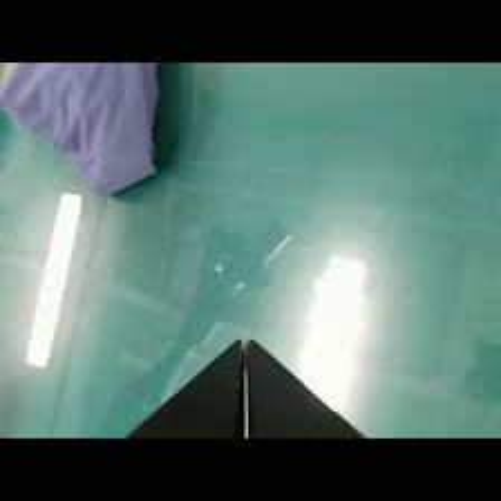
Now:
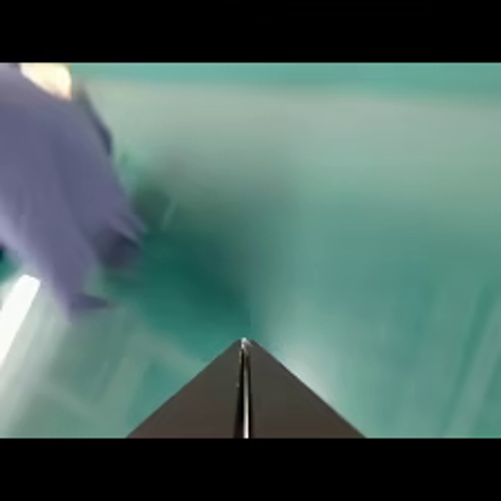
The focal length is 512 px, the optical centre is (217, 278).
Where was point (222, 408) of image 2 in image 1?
on the gripper
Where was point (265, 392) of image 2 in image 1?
on the gripper
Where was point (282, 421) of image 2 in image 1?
on the gripper
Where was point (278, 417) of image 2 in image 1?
on the gripper
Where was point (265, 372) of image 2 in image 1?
on the gripper
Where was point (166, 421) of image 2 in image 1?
on the gripper
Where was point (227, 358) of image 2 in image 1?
on the gripper
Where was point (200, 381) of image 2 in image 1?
on the gripper
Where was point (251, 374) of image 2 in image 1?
on the gripper
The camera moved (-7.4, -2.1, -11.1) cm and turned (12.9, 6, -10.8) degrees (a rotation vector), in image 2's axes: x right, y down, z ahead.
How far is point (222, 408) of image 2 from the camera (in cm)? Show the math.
Same point in image 1: it moves with the camera, so can't triangulate
Depth by eye ≈ 11.9 cm
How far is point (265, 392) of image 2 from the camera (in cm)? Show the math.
Same point in image 1: it moves with the camera, so can't triangulate
Depth by eye ≈ 12.7 cm
